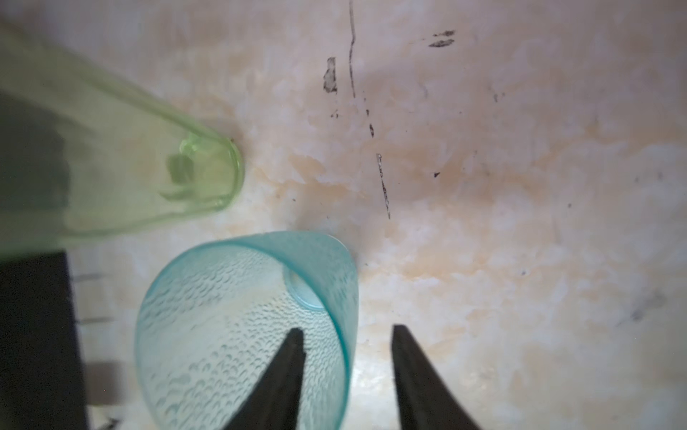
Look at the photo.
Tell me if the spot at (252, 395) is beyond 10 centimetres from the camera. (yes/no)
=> No.
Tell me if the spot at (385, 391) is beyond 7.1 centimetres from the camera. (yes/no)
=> Yes.
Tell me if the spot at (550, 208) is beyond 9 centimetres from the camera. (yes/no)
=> Yes.
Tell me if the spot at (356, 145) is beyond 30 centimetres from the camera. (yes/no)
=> No.
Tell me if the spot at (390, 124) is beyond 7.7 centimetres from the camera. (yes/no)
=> Yes.
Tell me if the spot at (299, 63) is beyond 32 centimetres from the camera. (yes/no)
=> No.
